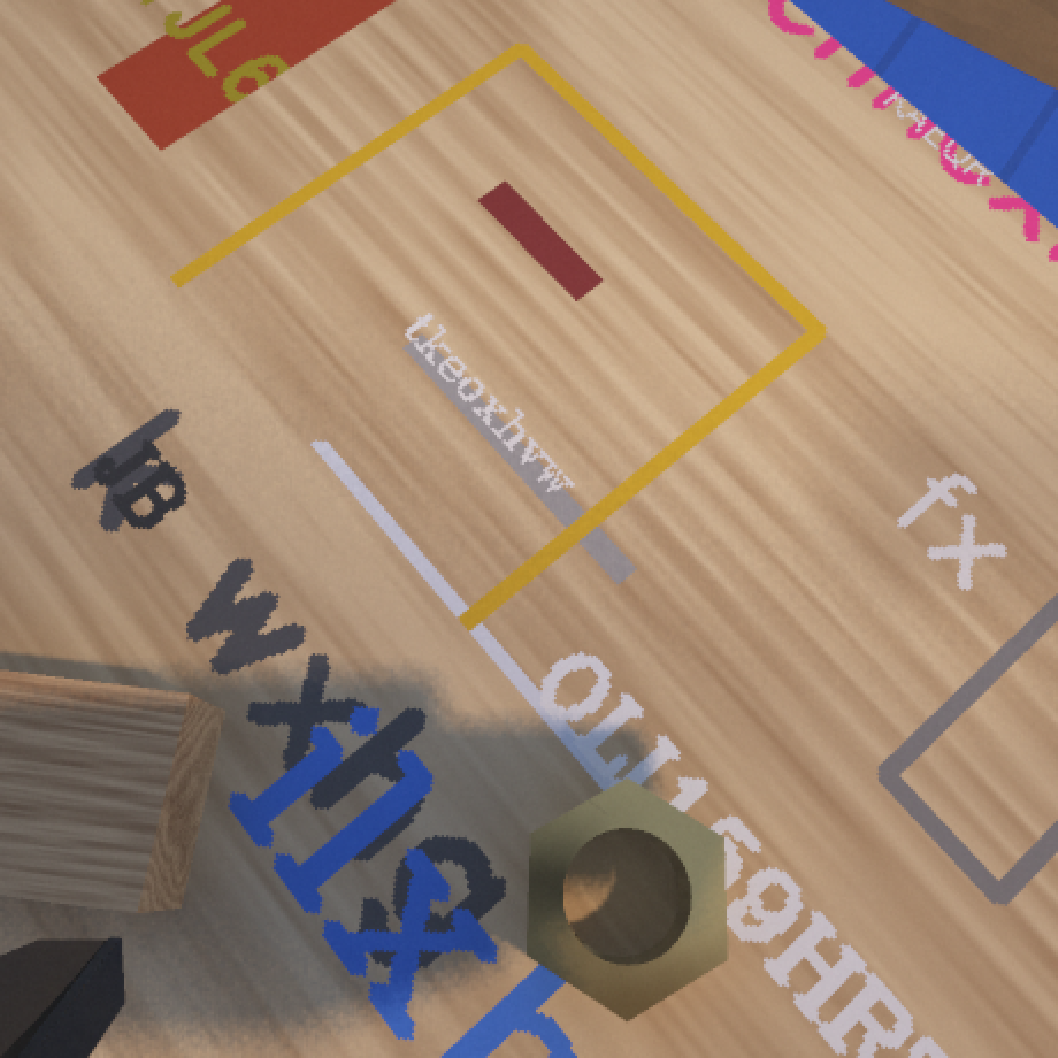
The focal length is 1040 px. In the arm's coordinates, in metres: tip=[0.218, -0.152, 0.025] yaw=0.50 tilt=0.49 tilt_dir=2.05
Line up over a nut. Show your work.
Nut: pixel (691, 921)
Where the gripper would land: (613, 926)
Offset right in the image: about 0.011 m
Offset up in the image: about 0.002 m
Image right, in the arm's axes = (cos(yaw), sin(yaw)) = (cos(0.50), sin(0.50)) = (0.878, 0.479)
Image up, in the arm's axes = (-sin(yaw), cos(yaw)) = (-0.479, 0.878)
Move = offset right * image right + offset up * image up = 0.011 * (0.878, 0.479) + 0.002 * (-0.479, 0.878) = (0.009, 0.007) m
Goal = tip + move = (0.218, -0.152) + (0.009, 0.007) = (0.227, -0.145) m
Distance to move = sqrt(0.009^2 + 0.007^2) = 0.011 m
Lined up to begin with (within 0.02 m)? 0.011 < 0.02, so yes
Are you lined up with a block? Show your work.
Block: pixel (14, 783)
Where the gripper would land: (613, 926)
Offset right in the image: about -0.099 m
Offset up in the image: about 0.021 m
Image right, in the arm's axes = (cos(yaw), sin(yaw)) = (cos(0.50), sin(0.50)) = (0.878, 0.479)
Image up, in the arm's axes = (-sin(yaw), cos(yaw)) = (-0.479, 0.878)
Move = offset right * image right + offset up * image up = -0.099 * (0.878, 0.479) + 0.021 * (-0.479, 0.878) = (-0.097, -0.029) m
Goal = tip + move = (0.218, -0.152) + (-0.097, -0.029) = (0.121, -0.181) m
Distance to move = sqrt((-0.097)^2 + (-0.029)^2) = 0.101 m
Lined up (within 0.02 m)? 0.101 >= 0.02, so no
